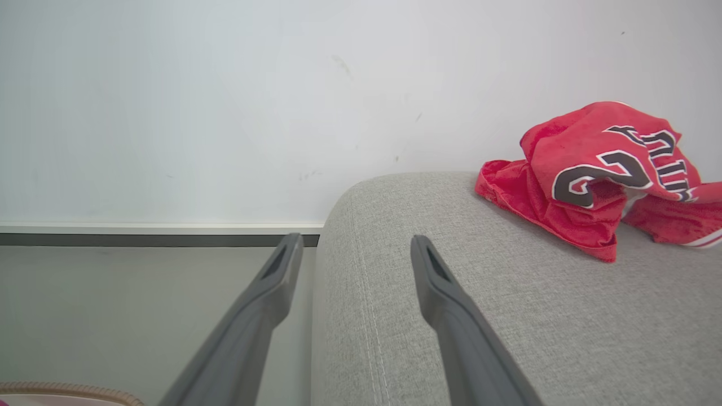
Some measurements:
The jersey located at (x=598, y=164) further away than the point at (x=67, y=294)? No
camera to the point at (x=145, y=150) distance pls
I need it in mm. 534 millimeters
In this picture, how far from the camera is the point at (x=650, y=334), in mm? 157 millimeters
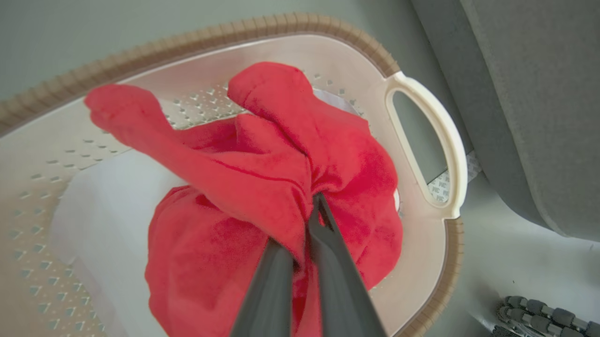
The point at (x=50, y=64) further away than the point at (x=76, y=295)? Yes
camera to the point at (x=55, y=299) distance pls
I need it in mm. 156 millimeters
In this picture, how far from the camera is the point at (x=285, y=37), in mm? 160 millimeters
